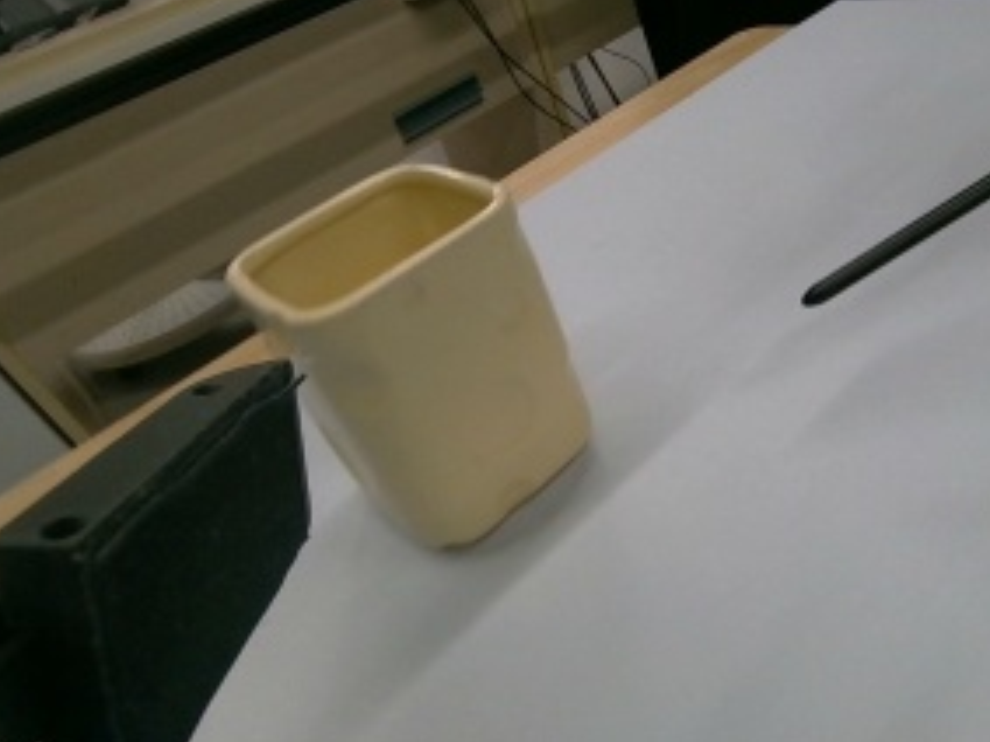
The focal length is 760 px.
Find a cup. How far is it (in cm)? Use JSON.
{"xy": [390, 288], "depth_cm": 21.1}
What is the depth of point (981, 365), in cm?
27.1
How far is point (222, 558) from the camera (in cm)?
7.4
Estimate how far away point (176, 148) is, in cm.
128.5
